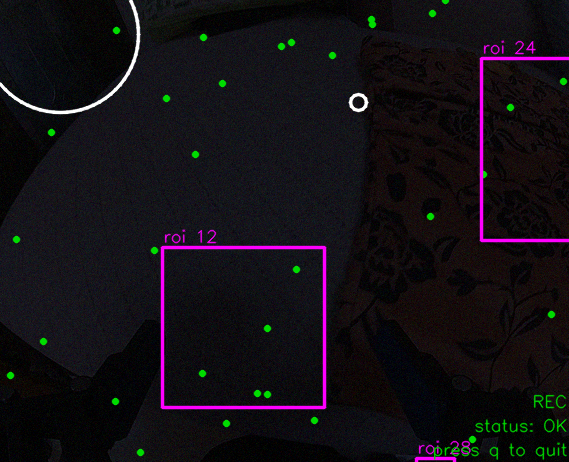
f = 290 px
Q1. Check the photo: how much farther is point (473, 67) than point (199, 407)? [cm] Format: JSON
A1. {"estimate_cm": 17}

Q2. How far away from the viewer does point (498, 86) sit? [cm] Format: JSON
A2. {"estimate_cm": 29}

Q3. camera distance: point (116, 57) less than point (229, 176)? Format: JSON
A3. {"estimate": false}

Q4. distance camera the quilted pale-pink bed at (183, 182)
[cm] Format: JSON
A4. {"estimate_cm": 27}

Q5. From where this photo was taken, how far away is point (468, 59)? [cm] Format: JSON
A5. {"estimate_cm": 36}

